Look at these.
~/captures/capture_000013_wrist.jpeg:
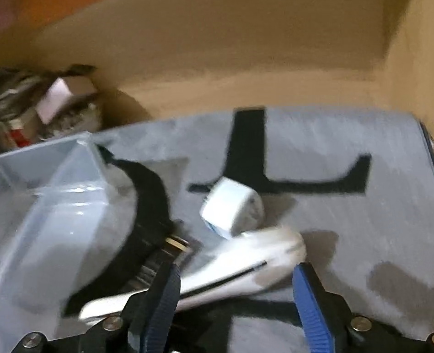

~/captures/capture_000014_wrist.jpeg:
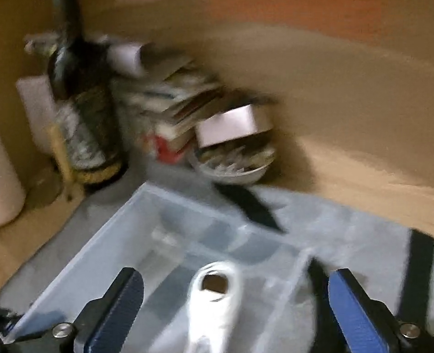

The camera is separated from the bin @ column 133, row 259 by 0.267 meters.
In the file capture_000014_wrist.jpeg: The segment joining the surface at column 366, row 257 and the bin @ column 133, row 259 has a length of 0.249 meters.
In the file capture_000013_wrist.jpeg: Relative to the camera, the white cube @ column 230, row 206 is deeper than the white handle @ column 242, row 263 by 0.043 meters.
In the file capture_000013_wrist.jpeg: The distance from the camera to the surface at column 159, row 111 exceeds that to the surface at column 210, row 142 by 0.113 meters.
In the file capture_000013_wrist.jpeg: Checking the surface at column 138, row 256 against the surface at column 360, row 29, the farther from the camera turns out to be the surface at column 360, row 29.
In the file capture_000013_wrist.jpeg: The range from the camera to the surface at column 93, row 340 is 0.064 meters.
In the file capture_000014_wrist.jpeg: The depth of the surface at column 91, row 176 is 0.322 meters.
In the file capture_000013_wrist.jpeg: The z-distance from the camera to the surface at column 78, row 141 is 0.237 meters.
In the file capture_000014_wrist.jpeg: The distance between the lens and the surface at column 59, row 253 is 0.288 meters.
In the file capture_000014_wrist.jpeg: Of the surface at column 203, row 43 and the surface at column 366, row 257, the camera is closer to the surface at column 366, row 257.
